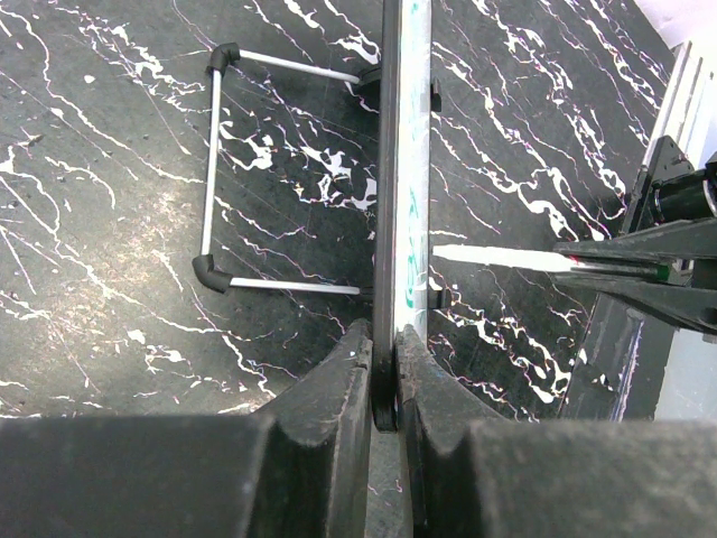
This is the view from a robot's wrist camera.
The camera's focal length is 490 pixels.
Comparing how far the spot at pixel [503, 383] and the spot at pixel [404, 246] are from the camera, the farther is the spot at pixel [503, 383].
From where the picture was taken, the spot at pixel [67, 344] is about 9.9 in away.
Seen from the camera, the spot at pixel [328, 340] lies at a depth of 12.5 in.
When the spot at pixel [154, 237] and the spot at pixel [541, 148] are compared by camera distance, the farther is the spot at pixel [541, 148].
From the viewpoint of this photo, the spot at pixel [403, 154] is 5.4 in away.
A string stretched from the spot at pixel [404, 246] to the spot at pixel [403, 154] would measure 1.0 in.
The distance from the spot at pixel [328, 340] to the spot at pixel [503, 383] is 6.1 in.
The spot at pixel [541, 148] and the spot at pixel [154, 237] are 13.9 in apart.
